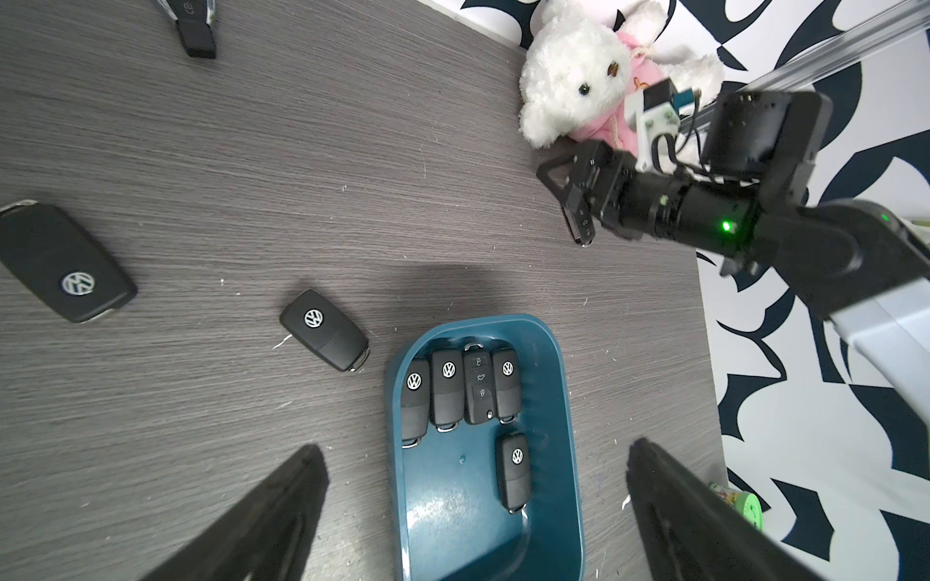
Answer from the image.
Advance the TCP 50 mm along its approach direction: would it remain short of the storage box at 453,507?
yes
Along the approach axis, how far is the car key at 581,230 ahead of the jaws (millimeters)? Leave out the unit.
270
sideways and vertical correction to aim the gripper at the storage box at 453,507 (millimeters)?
17 left, 219 down
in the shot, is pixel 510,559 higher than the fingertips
no
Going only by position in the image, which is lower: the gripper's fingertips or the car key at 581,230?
the gripper's fingertips
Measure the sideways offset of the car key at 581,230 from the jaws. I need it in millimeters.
118 right
